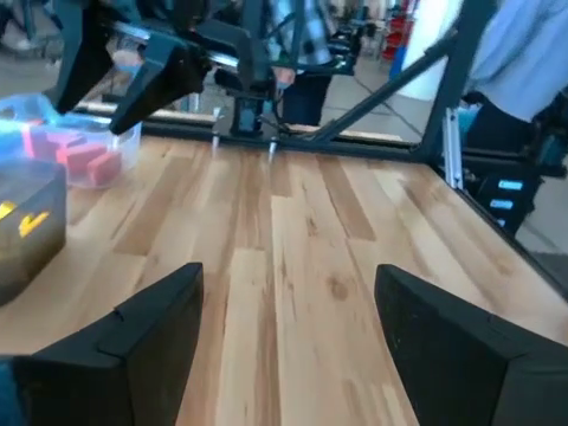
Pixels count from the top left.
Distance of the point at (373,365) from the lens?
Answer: 304 millimeters
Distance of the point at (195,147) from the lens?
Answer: 679 millimeters
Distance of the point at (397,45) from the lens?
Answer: 3711 millimeters
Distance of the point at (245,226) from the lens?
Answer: 464 millimeters
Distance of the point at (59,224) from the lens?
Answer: 365 millimeters
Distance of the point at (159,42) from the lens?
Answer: 277 millimeters
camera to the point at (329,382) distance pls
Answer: 283 millimeters
